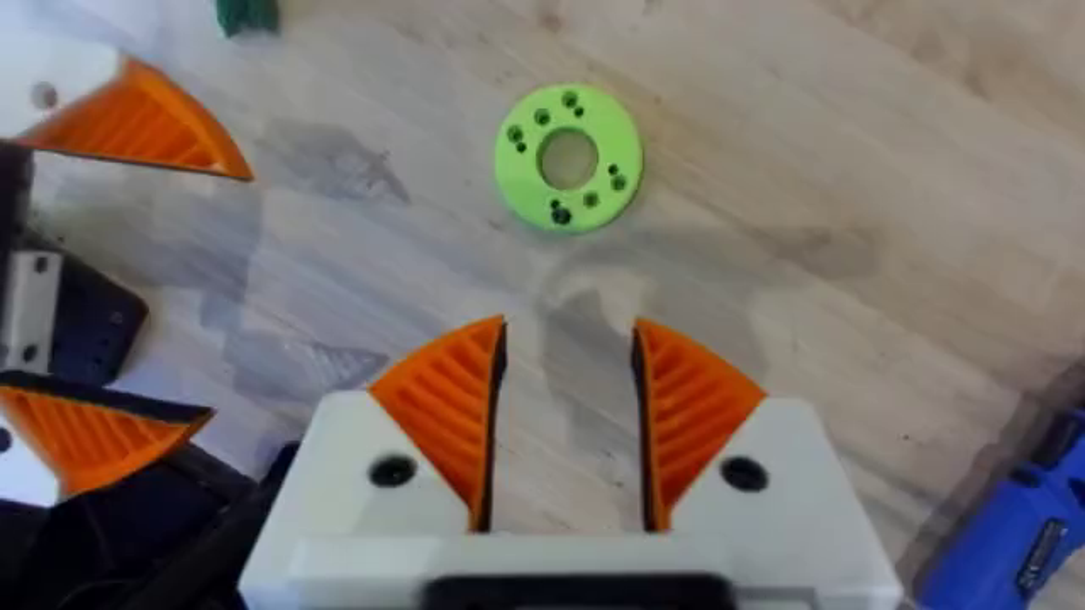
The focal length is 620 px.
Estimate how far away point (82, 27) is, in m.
0.410
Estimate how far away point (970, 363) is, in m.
0.382
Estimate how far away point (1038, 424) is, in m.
0.382
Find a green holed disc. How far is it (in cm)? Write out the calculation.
Position in the image: (563, 107)
Edges: (569, 83), (569, 232)
Span in pixels = 232 − 83 = 149 px
Actual span ≈ 8.8 cm
Depth = focal length × actual span / span in pixels = 620 × 8.8 / 149 = 36.6 cm
